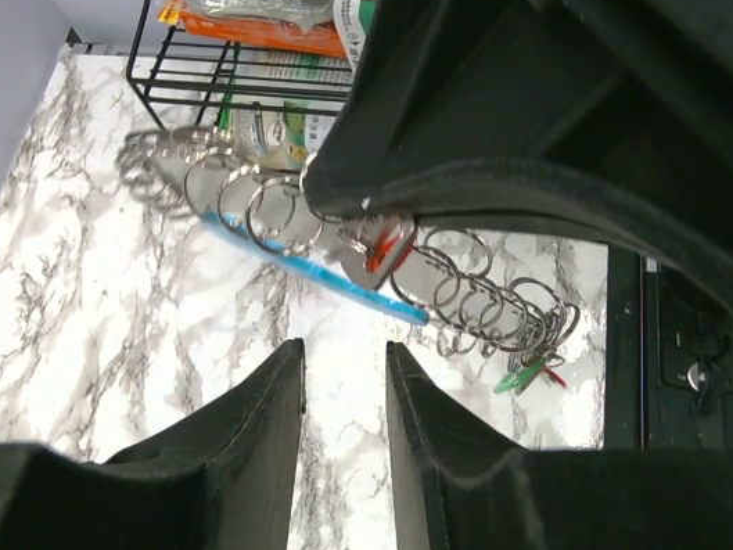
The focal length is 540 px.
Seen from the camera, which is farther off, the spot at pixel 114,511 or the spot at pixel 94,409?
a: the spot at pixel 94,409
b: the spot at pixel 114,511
a
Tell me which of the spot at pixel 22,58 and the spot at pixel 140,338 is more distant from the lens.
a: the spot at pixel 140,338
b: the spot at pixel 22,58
b
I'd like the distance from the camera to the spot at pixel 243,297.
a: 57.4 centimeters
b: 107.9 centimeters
a
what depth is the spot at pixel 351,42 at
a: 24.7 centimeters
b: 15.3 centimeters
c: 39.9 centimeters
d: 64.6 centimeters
c
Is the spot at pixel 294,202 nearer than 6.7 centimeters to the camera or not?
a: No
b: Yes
a
